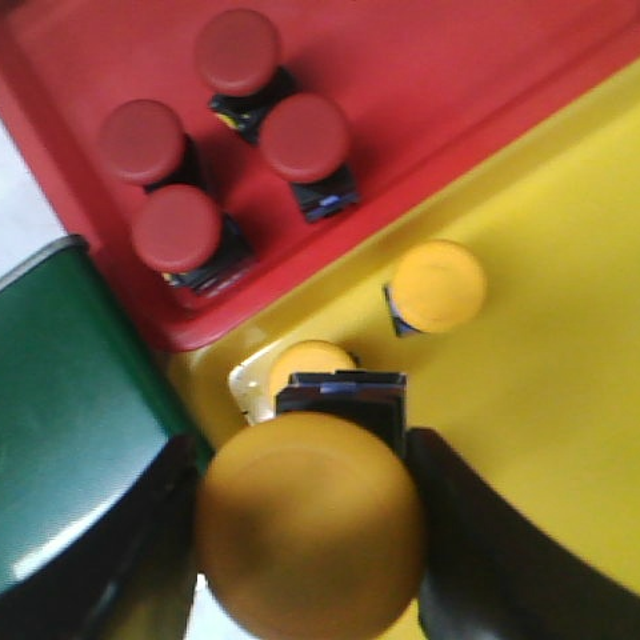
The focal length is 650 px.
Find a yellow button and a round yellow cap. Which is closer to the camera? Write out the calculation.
Yellow button: at (310, 519), depth: about 9.6 cm
Round yellow cap: at (316, 356), depth: about 26.1 cm
Depths: 9.6 < 26.1
Closer to the camera: yellow button
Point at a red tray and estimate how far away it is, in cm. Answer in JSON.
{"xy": [438, 80], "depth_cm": 34.6}
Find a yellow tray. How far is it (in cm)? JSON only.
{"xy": [583, 392], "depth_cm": 32.1}
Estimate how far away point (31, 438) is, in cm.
28.0
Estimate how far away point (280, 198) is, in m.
0.347
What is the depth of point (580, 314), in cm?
32.5
